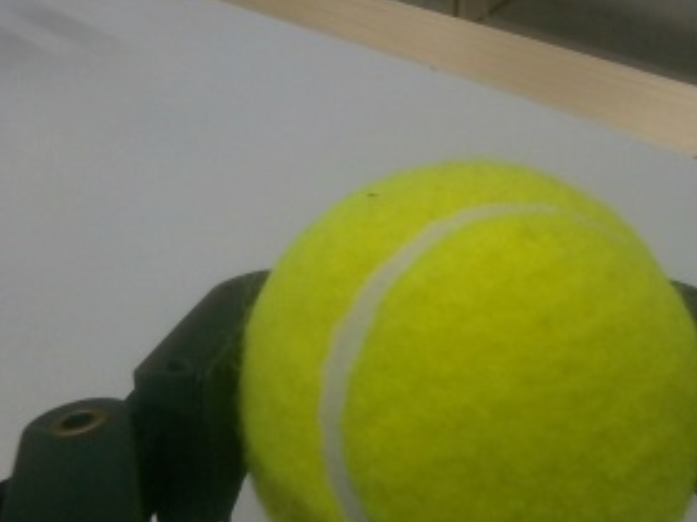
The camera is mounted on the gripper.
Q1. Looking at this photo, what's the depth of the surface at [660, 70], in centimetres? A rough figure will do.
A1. 149 cm

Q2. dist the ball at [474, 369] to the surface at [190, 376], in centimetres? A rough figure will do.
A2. 3 cm

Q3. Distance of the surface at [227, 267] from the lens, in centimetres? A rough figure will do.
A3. 21 cm

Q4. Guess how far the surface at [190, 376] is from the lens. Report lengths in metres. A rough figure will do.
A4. 0.07 m

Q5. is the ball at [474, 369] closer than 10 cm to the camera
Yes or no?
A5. Yes

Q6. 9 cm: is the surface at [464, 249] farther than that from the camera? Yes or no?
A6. No

